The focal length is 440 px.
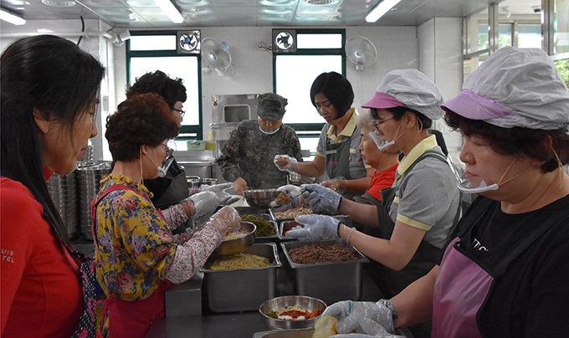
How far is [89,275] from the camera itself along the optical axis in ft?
4.83

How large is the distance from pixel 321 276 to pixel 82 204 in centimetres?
262

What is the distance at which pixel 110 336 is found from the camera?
190 cm

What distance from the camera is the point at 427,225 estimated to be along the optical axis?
183cm

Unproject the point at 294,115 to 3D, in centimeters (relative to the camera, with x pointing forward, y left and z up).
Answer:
(935, -21, 113)

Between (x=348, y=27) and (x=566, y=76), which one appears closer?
(x=566, y=76)

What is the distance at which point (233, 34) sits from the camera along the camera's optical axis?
892cm

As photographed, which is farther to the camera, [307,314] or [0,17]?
[0,17]

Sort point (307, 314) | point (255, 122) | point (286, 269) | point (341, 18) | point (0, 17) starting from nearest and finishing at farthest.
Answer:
point (307, 314) → point (286, 269) → point (255, 122) → point (0, 17) → point (341, 18)

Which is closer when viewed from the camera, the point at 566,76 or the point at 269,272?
the point at 269,272

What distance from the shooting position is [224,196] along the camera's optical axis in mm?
3570

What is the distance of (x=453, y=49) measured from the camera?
26.9 feet

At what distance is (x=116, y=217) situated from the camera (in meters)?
1.73

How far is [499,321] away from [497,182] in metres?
0.39

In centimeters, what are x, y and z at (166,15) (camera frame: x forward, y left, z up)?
(783, 212, 275)

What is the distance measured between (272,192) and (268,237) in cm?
97

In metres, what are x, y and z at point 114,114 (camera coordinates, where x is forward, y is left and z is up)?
(2.00, 0.78, 0.25)

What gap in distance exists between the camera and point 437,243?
194 centimetres

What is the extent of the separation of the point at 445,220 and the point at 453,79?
273 inches

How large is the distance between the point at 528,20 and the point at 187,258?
6675mm

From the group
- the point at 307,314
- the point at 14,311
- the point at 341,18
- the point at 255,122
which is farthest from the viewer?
the point at 341,18

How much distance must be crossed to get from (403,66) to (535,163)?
329 inches

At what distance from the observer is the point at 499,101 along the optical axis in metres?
1.22
